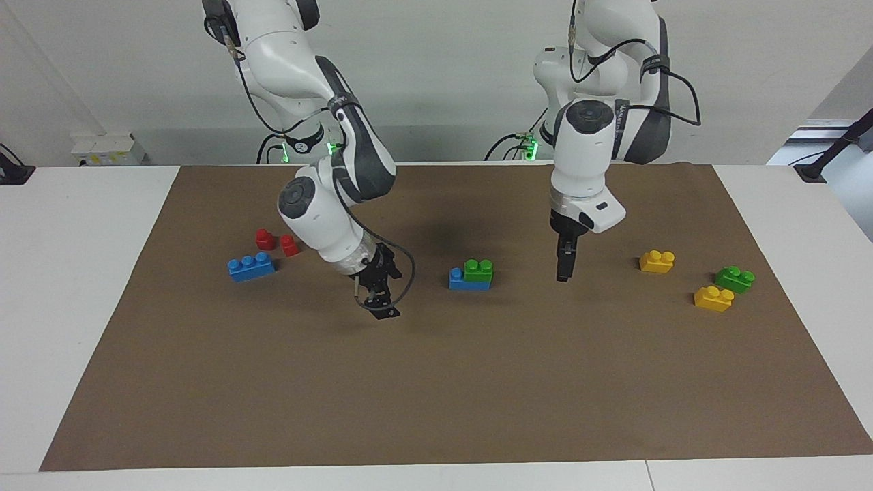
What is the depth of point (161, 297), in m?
0.97
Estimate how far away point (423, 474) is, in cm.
77.2
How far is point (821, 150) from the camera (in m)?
1.21
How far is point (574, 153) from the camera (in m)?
0.63
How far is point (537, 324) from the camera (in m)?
0.95
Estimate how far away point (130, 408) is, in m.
0.83
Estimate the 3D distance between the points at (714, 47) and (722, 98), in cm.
28.8
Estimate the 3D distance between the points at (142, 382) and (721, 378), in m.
1.21
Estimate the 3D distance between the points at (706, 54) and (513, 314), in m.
1.49
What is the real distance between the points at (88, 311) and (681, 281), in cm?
138.9
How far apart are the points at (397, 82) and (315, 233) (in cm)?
126.1
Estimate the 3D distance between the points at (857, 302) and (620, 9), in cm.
94.2
